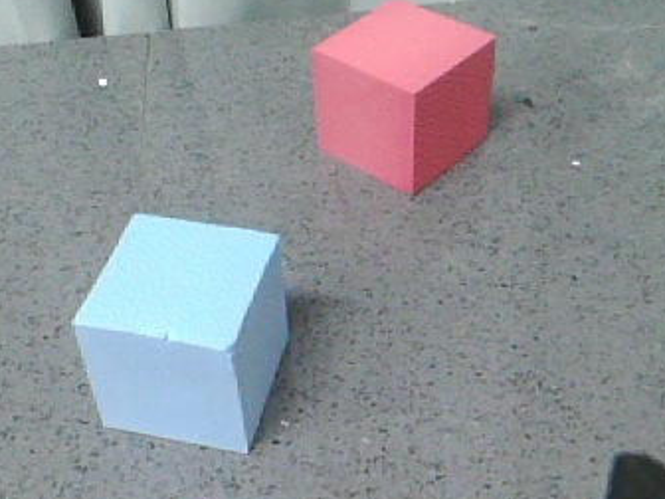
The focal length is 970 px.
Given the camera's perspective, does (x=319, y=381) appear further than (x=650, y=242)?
No

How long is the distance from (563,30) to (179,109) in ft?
0.74

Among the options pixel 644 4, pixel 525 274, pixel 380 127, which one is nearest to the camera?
pixel 525 274

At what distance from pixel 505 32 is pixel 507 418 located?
0.28m

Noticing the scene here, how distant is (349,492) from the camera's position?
35.3 cm

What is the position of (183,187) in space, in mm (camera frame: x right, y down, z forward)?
(-74, -31, 483)

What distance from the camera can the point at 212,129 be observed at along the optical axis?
1.694ft

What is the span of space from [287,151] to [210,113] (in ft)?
0.18

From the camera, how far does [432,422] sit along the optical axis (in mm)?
374

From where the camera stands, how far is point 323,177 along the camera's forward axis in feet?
1.59

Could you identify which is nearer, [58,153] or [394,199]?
[394,199]

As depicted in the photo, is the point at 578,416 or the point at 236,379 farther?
the point at 578,416

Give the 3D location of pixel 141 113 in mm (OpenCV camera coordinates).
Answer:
(-104, -74, 529)

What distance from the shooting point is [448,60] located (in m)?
0.45

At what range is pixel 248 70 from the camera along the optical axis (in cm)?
55.4

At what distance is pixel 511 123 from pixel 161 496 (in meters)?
0.27

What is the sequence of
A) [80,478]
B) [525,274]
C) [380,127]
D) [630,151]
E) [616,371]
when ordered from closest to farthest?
[80,478], [616,371], [525,274], [380,127], [630,151]

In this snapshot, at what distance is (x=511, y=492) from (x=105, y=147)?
280mm

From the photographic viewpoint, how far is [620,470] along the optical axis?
111 mm

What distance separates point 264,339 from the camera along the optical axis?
366 mm

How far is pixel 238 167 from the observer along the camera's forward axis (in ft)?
1.61

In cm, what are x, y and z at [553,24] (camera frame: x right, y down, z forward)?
(12.7, -13.0, 57.5)

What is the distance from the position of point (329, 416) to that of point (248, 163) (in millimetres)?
165
